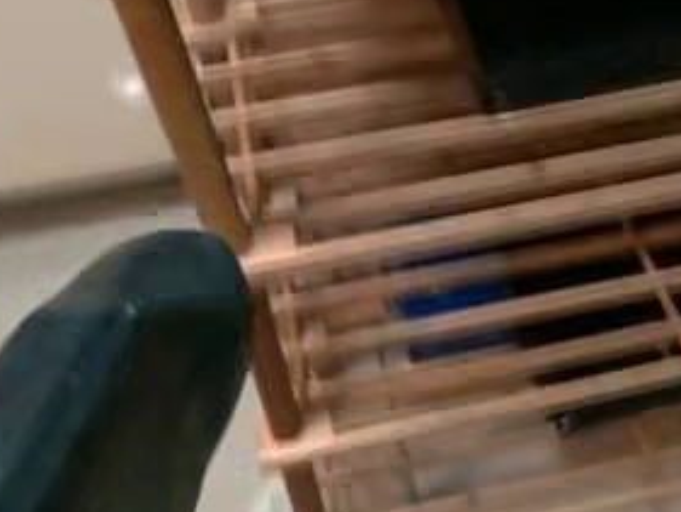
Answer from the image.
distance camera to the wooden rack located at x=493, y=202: 53.3 cm.
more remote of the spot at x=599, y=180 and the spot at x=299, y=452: The spot at x=299, y=452.
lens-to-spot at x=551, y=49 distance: 54.4 cm.
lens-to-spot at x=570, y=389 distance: 67.3 cm.
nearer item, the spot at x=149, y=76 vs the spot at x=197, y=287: The spot at x=197, y=287.
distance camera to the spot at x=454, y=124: 55.5 cm.
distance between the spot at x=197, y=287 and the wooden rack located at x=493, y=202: 45.5 cm.
